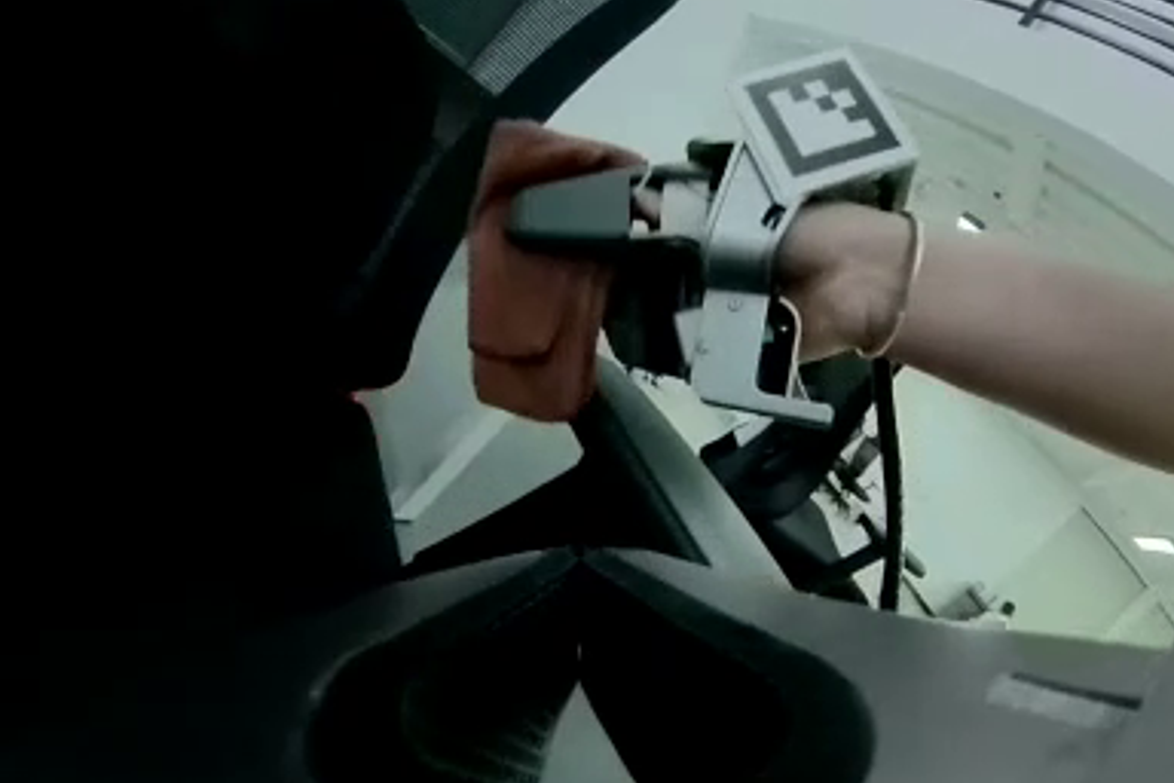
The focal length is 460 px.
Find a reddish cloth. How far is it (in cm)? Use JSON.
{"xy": [533, 307], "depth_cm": 23.6}
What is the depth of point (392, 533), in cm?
34.2
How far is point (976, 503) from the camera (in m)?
3.730
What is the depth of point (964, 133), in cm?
221.5
